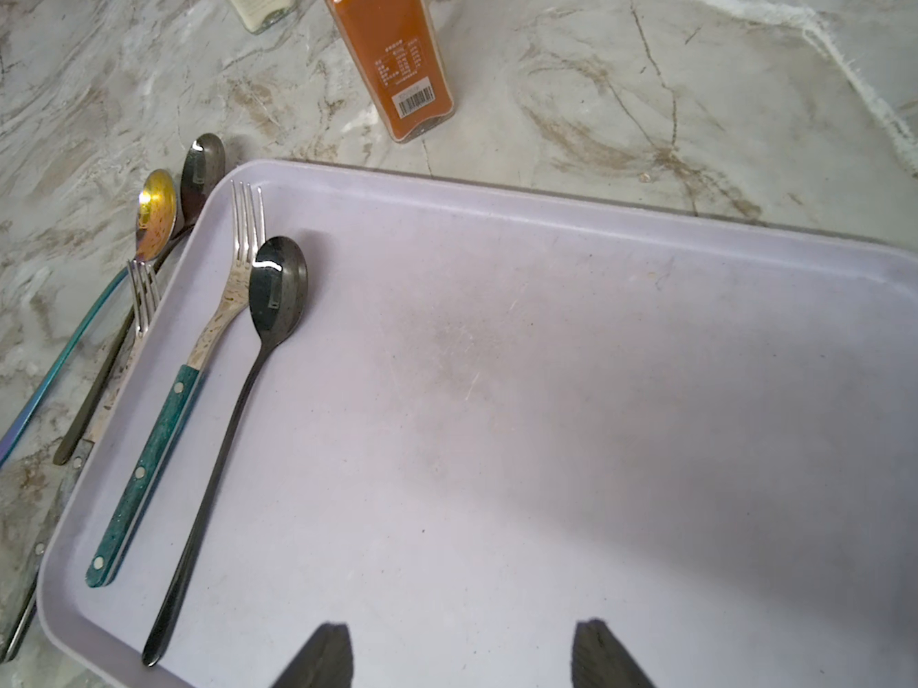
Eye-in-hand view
**how much to move the arm left or right and up or down so it lines up with the steel spoon at (278, 283)
(A) 10cm to the right; 2cm down
(B) 10cm to the left; 2cm down
(C) 10cm to the right; 2cm up
(D) 10cm to the left; 2cm up**
(D) 10cm to the left; 2cm up

